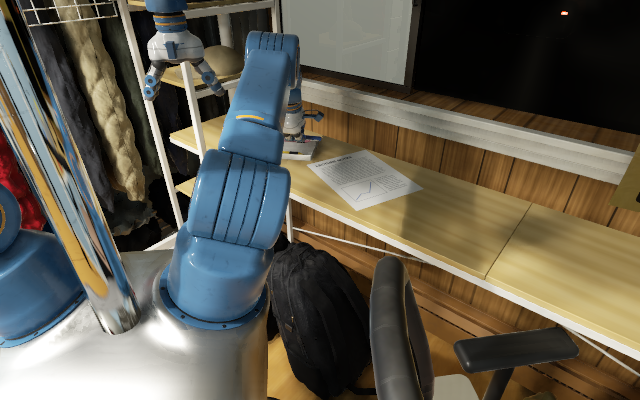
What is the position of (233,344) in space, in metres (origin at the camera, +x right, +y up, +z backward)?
(-0.116, -0.194, -0.504)

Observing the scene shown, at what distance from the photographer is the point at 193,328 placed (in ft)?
1.640

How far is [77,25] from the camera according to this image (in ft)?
3.493

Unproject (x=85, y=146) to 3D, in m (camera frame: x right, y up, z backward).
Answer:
(-0.737, 0.168, -1.183)

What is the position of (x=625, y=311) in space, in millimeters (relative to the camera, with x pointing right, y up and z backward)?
(541, -197, -667)

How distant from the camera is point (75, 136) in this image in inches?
45.82

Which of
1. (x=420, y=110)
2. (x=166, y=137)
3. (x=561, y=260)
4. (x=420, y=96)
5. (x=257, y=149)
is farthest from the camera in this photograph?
(x=166, y=137)

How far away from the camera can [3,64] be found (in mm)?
313

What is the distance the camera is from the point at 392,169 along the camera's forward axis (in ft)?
3.647

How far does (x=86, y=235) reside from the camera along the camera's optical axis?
41.5 centimetres

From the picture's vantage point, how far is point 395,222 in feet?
2.931

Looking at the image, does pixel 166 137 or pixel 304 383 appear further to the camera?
pixel 166 137

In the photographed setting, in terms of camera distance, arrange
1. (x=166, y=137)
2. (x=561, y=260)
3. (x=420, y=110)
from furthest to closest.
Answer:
(x=166, y=137) → (x=420, y=110) → (x=561, y=260)

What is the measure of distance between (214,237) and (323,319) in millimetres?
811

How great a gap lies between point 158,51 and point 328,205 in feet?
1.663

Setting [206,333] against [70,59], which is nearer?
[206,333]

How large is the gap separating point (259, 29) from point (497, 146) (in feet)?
2.921

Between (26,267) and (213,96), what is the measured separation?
1.131m

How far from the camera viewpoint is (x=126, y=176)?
52.29 inches

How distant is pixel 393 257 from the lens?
439 mm

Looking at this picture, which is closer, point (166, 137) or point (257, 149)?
point (257, 149)

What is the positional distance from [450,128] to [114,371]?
0.993 metres

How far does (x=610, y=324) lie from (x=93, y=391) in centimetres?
78.8
